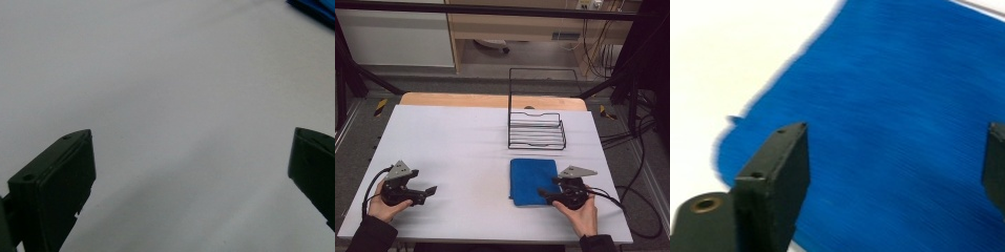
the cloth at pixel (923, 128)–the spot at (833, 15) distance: 11cm
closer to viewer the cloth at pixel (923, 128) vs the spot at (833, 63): the cloth at pixel (923, 128)
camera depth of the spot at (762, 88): 20cm
